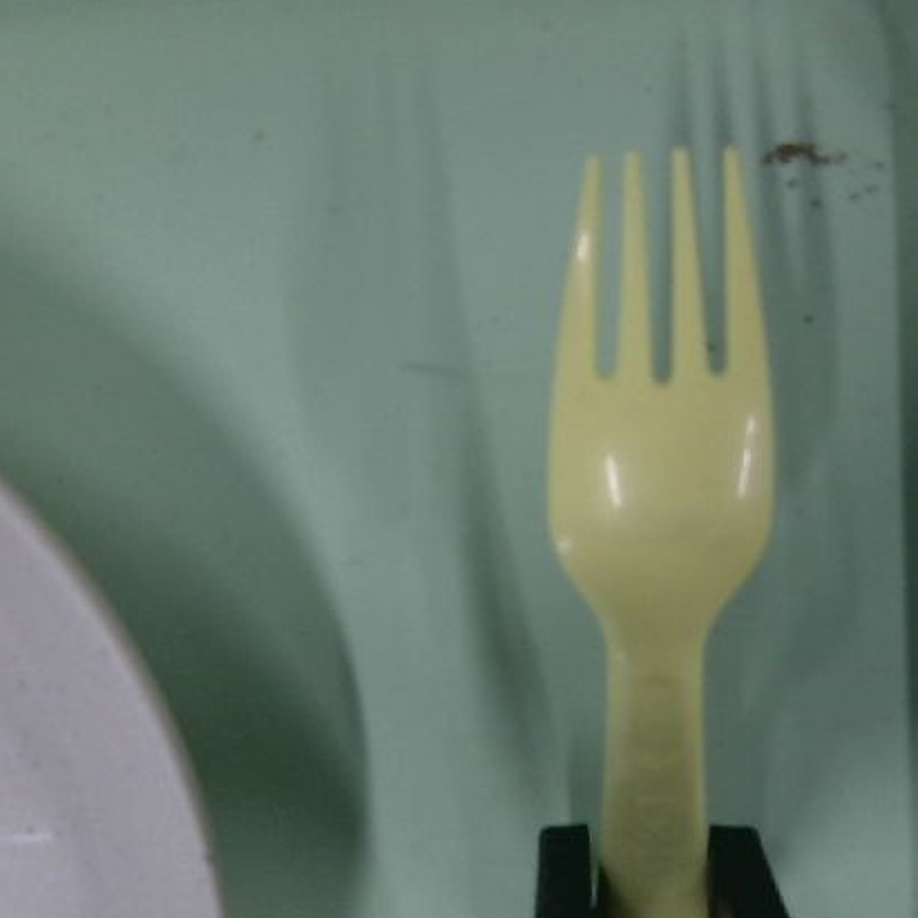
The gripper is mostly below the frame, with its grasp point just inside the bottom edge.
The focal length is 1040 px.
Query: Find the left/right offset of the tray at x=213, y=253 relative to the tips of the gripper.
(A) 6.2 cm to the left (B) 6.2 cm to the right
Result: (A)
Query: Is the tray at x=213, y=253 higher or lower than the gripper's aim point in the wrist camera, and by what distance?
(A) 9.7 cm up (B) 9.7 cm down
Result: (A)
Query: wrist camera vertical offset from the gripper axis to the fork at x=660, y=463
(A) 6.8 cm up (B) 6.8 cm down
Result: (A)
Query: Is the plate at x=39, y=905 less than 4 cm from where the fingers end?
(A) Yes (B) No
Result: (B)
